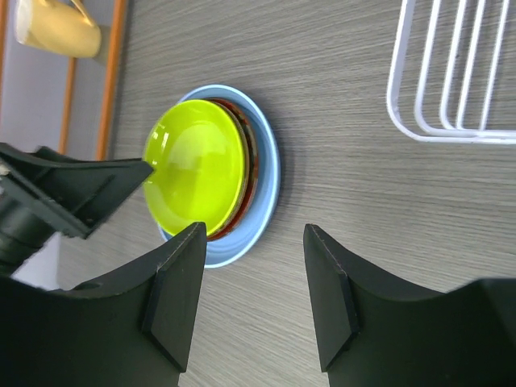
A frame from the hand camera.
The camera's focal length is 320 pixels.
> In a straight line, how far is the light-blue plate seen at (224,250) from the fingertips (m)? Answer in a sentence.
Measured at the fingertips, my distance to the light-blue plate seen at (224,250) is 0.190 m.
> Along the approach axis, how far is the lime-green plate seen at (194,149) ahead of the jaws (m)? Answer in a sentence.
The remaining forward travel before the fingers are even with the lime-green plate seen at (194,149) is 0.188 m.
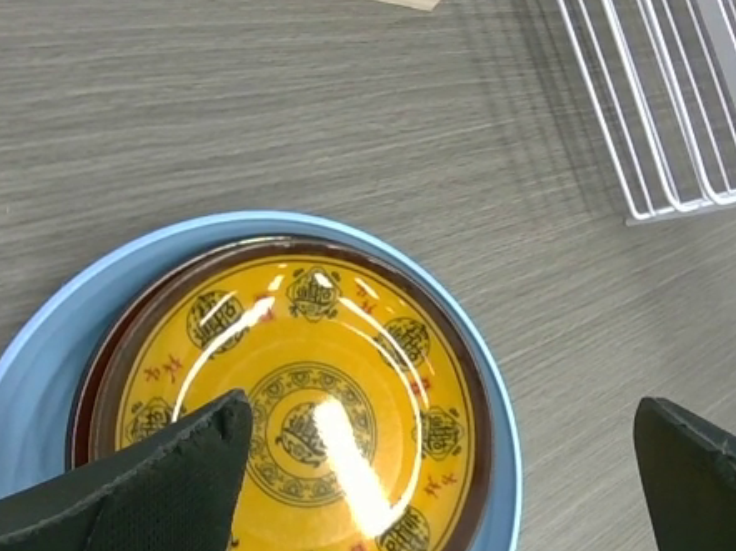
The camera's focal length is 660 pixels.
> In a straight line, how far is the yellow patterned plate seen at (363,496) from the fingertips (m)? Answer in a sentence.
Measured at the fingertips, my distance to the yellow patterned plate seen at (363,496) is 0.119 m.
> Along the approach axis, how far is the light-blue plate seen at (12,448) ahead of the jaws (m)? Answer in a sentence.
The remaining forward travel before the fingers are even with the light-blue plate seen at (12,448) is 0.015 m.
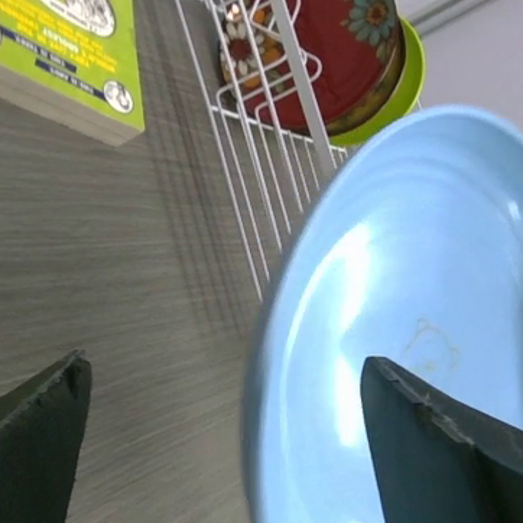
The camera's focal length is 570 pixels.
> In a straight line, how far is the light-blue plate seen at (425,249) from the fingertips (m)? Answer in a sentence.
Measured at the fingertips, my distance to the light-blue plate is 0.111 m.
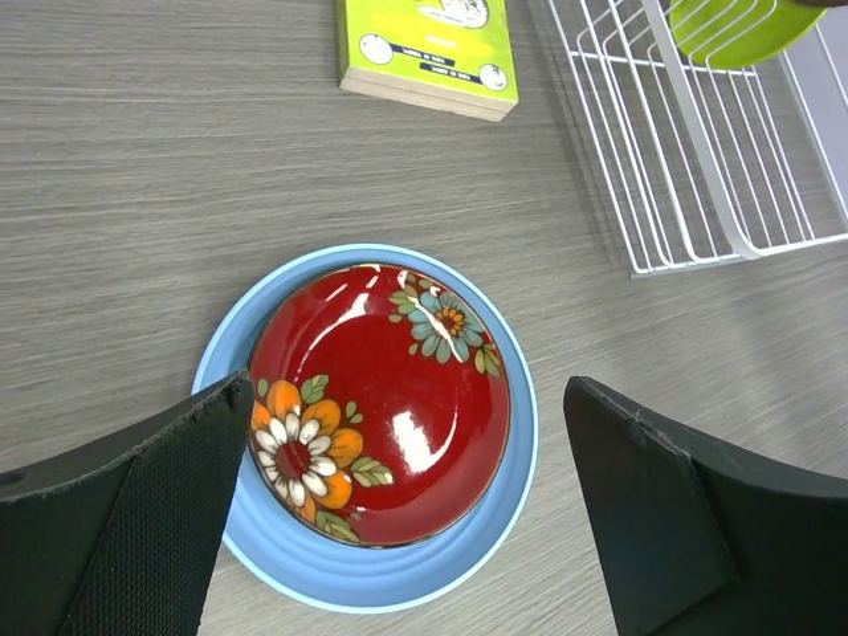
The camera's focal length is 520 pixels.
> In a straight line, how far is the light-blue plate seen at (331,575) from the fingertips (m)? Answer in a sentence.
Measured at the fingertips, my distance to the light-blue plate is 0.164 m.
